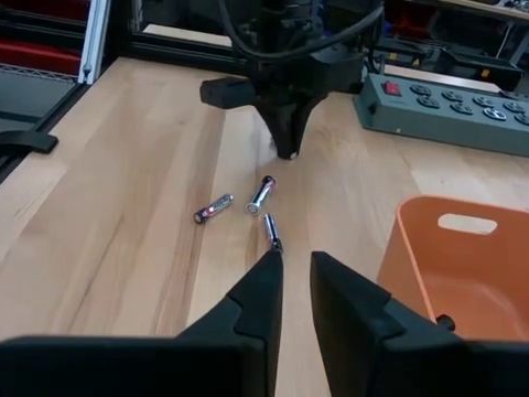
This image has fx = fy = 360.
To switch this shot from landscape to portrait, suppose you rotate it a quarter turn to the left, counterclockwise. Would the silver-and-black battery @ (267,186) then sit below or above the grey power strip?
=> Below
When packing items in order from the camera's right side to its left side, would the gripper be packed after the grey power strip?
=> Yes
If you covered the left half of this photo with your hand, would most of the orange bin @ (475,275) still be visible?
=> Yes
If this photo were cut into a left photo and a right photo, which one, right or left, would the orange bin @ (475,275) mostly fit into?
=> Right
